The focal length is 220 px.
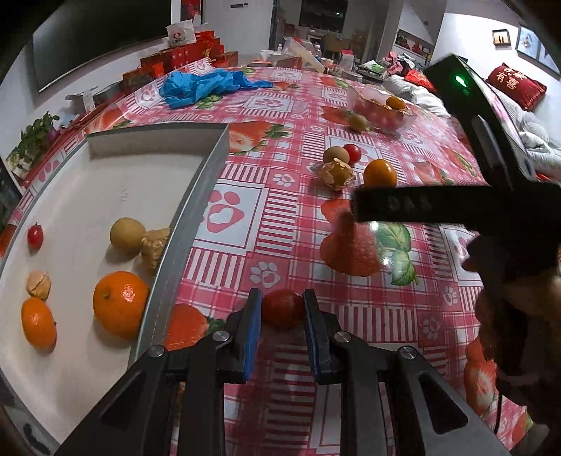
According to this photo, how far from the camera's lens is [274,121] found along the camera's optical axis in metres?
0.26

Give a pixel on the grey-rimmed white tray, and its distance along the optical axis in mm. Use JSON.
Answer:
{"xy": [189, 207], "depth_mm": 127}

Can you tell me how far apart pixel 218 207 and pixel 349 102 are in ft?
0.91

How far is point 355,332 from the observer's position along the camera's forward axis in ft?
0.40

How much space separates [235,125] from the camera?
0.811ft

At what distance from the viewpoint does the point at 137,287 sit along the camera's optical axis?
9.5cm

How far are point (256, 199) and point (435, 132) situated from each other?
0.48 meters

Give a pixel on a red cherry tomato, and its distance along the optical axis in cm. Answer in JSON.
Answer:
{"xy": [283, 308], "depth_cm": 11.1}

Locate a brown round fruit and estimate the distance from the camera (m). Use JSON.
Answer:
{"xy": [128, 236], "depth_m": 0.117}

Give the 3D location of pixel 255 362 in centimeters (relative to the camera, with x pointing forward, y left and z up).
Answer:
(10.7, 1.5, -6.9)

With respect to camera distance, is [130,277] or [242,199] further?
[242,199]

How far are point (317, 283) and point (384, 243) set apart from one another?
70 millimetres

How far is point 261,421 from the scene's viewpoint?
0.09 meters

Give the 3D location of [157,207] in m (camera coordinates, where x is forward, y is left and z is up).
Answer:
(0.157, 0.103, 0.027)

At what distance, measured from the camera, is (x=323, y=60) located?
0.96 metres

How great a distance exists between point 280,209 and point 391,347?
0.430 feet

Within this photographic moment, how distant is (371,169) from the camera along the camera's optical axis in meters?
0.18

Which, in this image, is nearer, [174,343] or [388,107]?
[174,343]

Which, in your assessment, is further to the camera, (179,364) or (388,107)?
(388,107)

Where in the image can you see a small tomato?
(35, 234)

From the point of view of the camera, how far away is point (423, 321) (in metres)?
0.13
